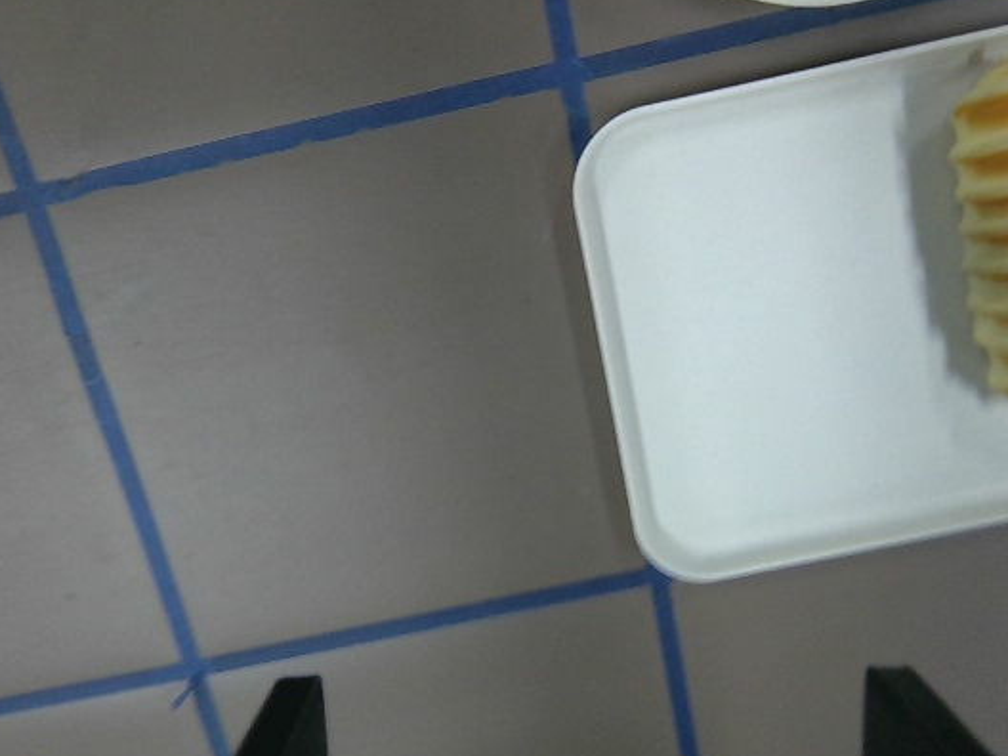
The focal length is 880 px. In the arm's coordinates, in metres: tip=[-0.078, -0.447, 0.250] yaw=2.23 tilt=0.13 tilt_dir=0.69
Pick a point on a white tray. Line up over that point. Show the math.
White tray: pixel (806, 411)
Going straight down, the gripper lands at: (548, 378)
Offset right in the picture ≈ 0.121 m
Offset up in the picture ≈ -0.018 m
Picture right, in the arm's axes = (cos(yaw), sin(yaw)) = (cos(2.23), sin(2.23)) = (-0.612, 0.790)
Picture up, in the arm's axes = (-sin(yaw), cos(yaw)) = (-0.790, -0.612)
Move = offset right × picture right + offset up × picture up = 0.121 × (-0.612, 0.790) + (-0.018) × (-0.790, -0.612) = (-0.060, 0.107) m
New position = tip + move = (-0.078, -0.447) + (-0.060, 0.107) = (-0.138, -0.340) m
Length of the move = √((-0.060)² + 0.107²) = 0.123 m
Lined up before the move (within 0.02 m)? 0.123 ≥ 0.02, so no
